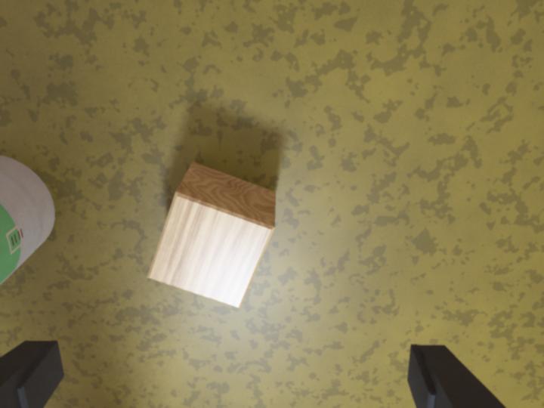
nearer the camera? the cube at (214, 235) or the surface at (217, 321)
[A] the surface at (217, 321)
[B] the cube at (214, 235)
[B]
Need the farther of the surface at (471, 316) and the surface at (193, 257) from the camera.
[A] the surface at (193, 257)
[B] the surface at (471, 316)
[B]
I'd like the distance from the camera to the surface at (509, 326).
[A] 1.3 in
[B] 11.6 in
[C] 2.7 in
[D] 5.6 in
[B]
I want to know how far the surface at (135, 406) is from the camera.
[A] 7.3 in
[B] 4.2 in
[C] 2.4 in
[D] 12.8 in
[D]
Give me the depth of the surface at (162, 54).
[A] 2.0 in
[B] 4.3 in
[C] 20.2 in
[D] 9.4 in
[D]
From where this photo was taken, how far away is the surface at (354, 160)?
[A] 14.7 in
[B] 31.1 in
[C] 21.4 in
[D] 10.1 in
[D]
